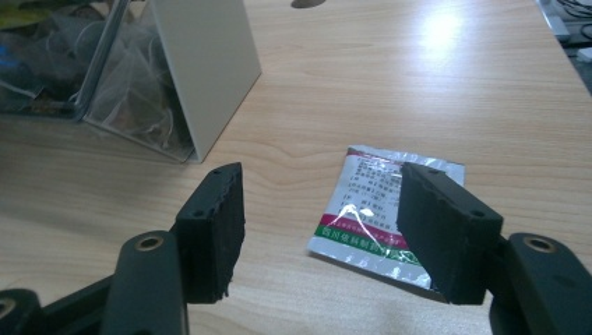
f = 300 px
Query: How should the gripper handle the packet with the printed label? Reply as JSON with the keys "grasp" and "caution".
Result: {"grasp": "close the fingers gently on opposite edges of the packet", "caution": "avoid squeezing hard or dragging it, as it could tear or crumple"}
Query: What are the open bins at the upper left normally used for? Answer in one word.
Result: Storage
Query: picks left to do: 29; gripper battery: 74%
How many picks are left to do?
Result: 29 picks
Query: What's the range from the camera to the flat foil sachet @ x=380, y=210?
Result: 16.5 centimetres.
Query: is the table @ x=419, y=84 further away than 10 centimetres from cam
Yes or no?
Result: Yes.
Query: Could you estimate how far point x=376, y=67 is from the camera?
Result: 27.2 centimetres.
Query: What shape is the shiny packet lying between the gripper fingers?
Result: It is a flat, roughly square shape.
